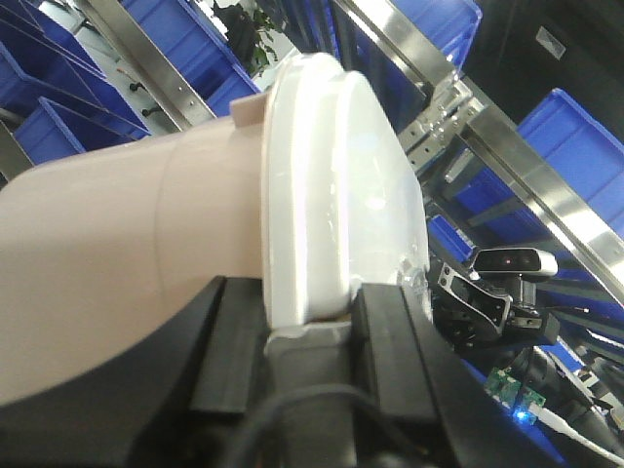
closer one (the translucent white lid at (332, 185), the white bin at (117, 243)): the translucent white lid
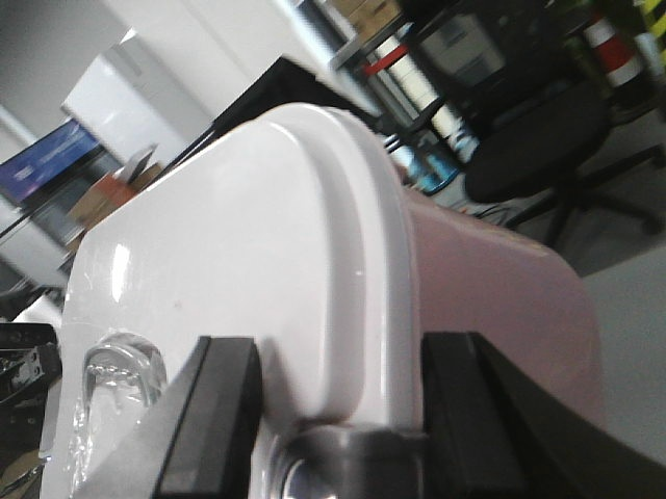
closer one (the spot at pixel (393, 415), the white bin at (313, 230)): the spot at pixel (393, 415)
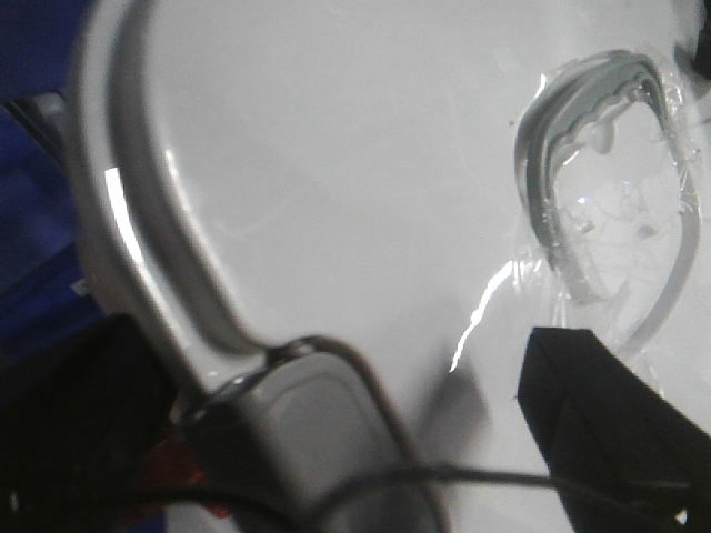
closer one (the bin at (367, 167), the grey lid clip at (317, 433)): the grey lid clip
